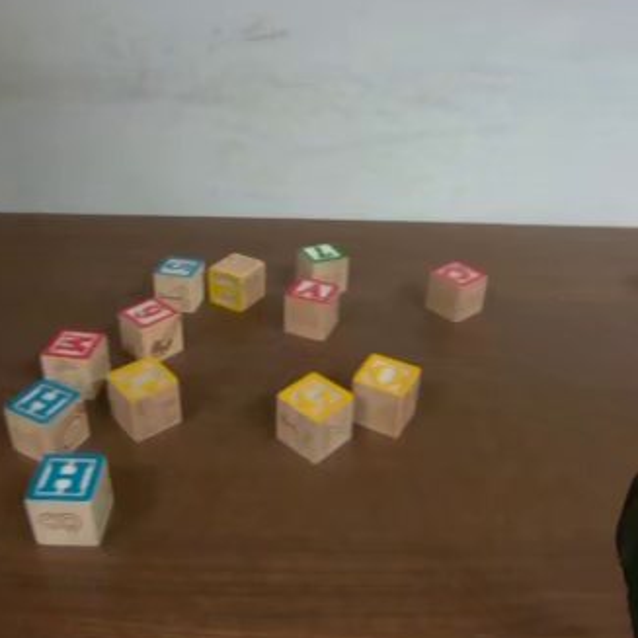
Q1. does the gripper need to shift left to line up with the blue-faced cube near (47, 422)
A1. Yes.

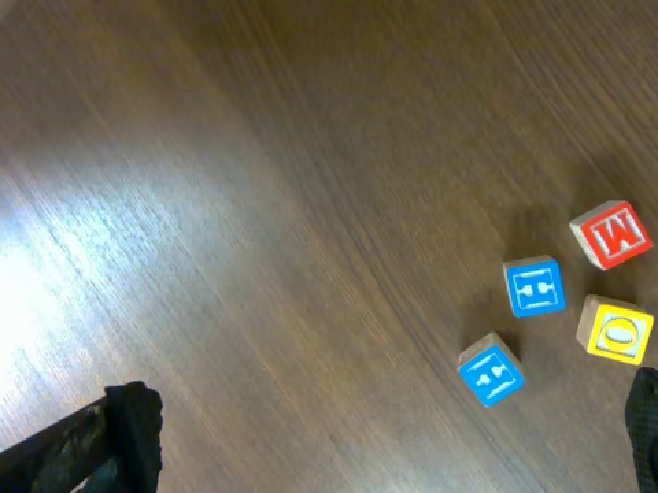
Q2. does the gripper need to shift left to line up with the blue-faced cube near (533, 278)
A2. No.

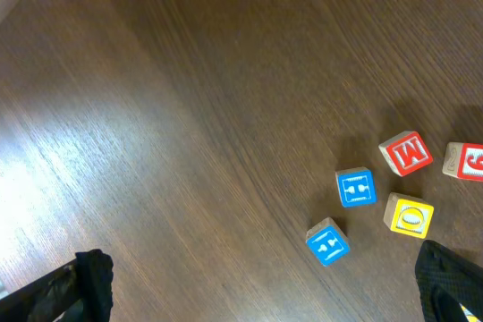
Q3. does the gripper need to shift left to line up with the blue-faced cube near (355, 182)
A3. No.

